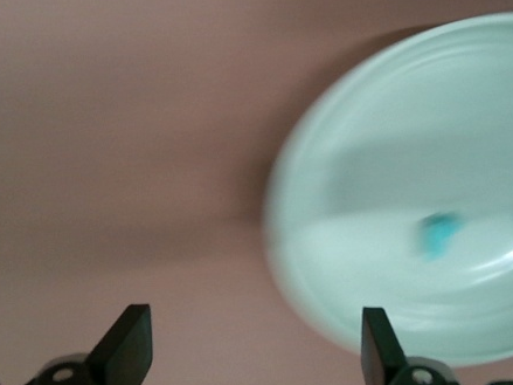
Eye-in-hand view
### How far is the green plate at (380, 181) from the end effector fingertips?
10.5 centimeters.

